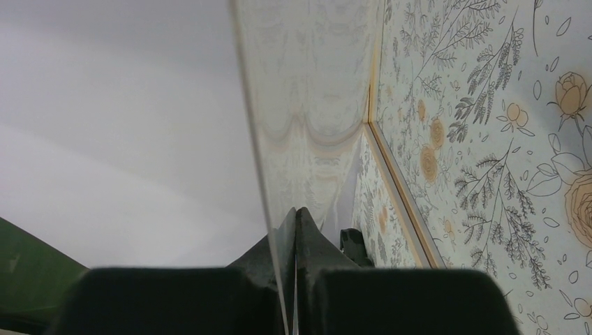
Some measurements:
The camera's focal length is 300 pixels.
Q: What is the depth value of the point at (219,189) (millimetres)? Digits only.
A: 730
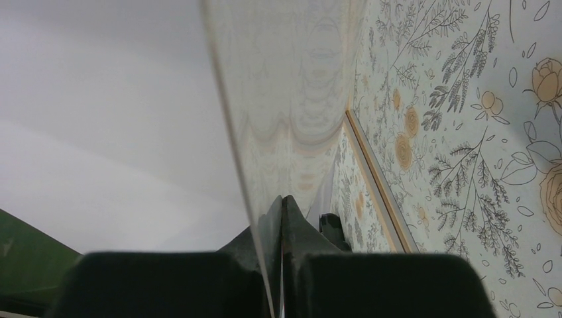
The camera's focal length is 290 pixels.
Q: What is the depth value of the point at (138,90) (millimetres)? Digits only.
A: 490
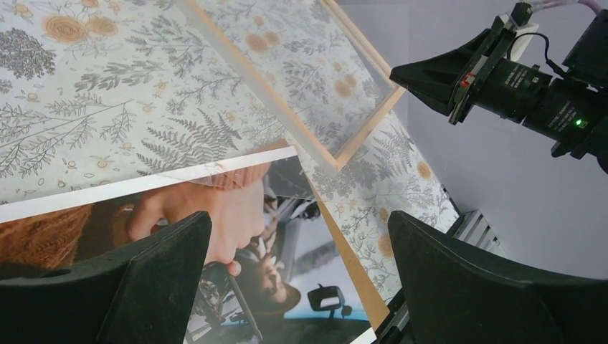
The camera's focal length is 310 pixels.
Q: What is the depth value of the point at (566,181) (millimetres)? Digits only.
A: 574
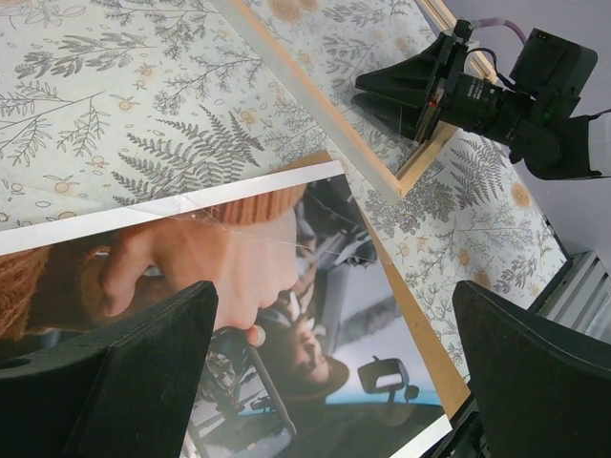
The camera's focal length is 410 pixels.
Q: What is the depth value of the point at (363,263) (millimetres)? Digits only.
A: 412
